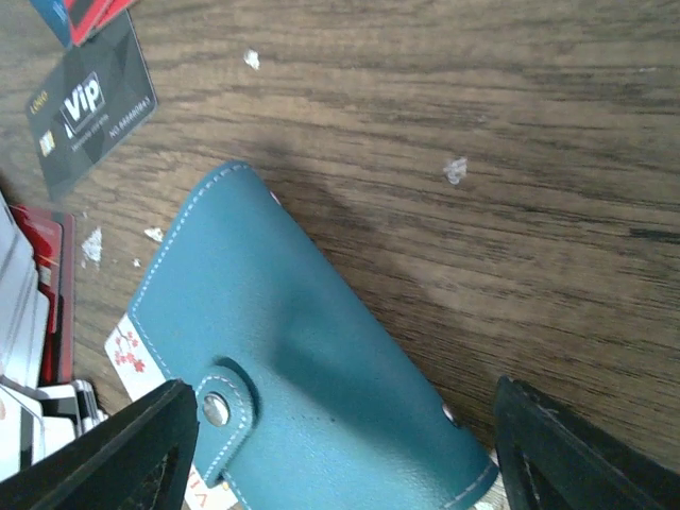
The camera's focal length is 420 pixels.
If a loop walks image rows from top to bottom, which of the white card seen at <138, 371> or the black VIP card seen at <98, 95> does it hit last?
the white card

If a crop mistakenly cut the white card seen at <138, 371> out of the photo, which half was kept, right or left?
right

